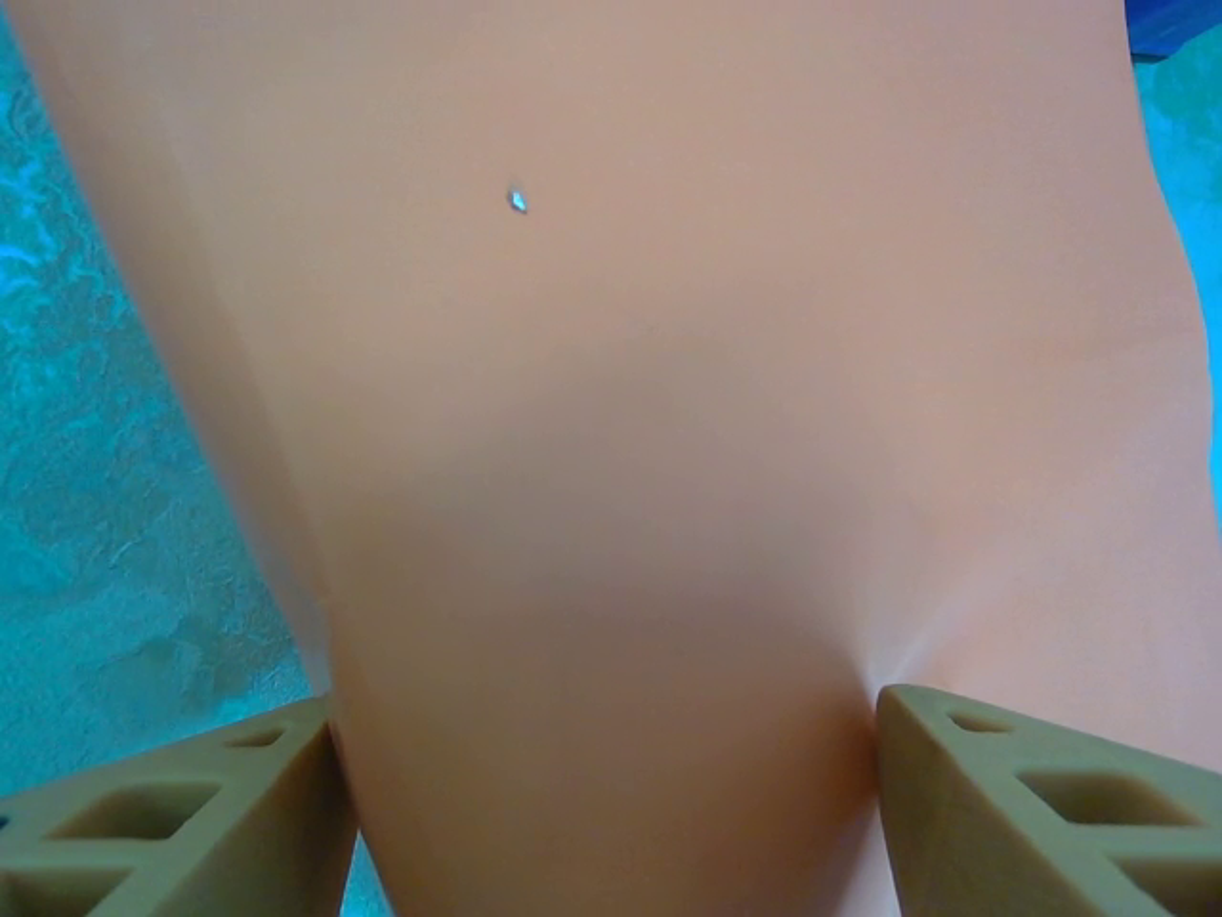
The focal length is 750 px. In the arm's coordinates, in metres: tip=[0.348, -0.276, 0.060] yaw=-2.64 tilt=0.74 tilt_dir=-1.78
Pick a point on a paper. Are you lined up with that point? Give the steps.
Paper: pixel (631, 383)
Spot straight below the gripper: (609, 725)
Gap right in the picture ≈ 0.003 m
Gap up in the picture ≈ 0.044 m
Picture right, in the arm's axes = (cos(yaw), sin(yaw)) = (cos(-2.64), sin(-2.64)) = (-0.877, -0.481)
Picture up, in the arm's axes = (-sin(yaw), cos(yaw)) = (0.481, -0.877)
Move = gap right × picture right + gap up × picture up = 0.003 × (-0.877, -0.481) + 0.044 × (0.481, -0.877) = (0.019, -0.040) m
New position = tip + move = (0.348, -0.276) + (0.019, -0.040) = (0.367, -0.316) m
Length of the move = √(0.019² + (-0.040)²) = 0.044 m
Lined up (within 0.02 m)? 0.044 ≥ 0.02, so no
